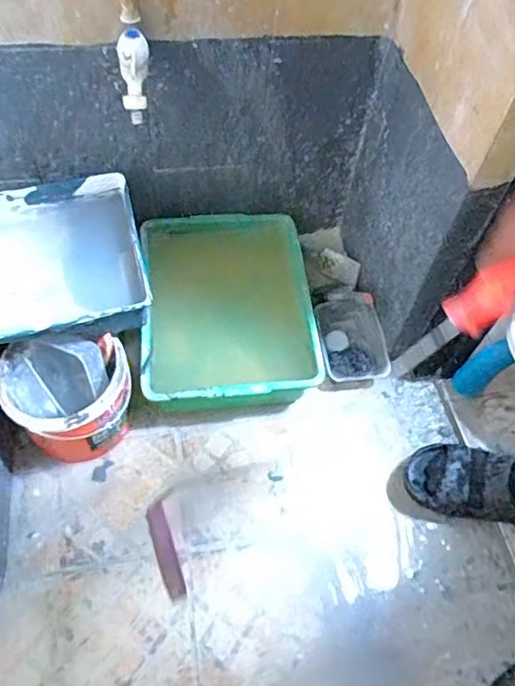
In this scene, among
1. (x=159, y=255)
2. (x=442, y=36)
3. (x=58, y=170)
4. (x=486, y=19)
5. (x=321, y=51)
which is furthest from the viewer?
(x=159, y=255)

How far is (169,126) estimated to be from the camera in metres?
0.97

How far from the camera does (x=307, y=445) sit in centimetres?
106.4

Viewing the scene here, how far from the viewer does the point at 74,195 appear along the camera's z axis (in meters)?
0.98

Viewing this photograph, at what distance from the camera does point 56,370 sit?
958 millimetres

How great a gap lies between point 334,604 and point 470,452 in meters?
0.33

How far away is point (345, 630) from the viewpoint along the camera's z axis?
0.93m

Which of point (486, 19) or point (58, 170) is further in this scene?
point (58, 170)

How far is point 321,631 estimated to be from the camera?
0.92 m

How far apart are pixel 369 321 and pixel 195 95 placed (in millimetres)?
539

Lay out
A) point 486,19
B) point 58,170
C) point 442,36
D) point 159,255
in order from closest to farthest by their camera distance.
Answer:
point 486,19 → point 442,36 → point 58,170 → point 159,255

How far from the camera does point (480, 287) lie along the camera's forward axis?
0.50 metres

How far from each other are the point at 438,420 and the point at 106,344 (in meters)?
0.62

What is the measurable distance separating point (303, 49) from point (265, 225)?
14.43 inches

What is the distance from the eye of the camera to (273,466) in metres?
1.04

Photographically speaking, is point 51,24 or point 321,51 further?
point 321,51

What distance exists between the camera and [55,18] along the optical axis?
2.469 ft

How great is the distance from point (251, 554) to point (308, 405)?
282mm

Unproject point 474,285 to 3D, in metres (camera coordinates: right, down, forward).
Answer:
(0.197, -0.054, 0.507)

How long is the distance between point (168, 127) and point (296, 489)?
2.217 ft

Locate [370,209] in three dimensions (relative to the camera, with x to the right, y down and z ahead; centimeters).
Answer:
(22.1, -26.3, 107.6)

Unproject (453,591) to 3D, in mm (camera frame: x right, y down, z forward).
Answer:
(317, 394, 956)

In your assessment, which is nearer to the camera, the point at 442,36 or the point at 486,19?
the point at 486,19
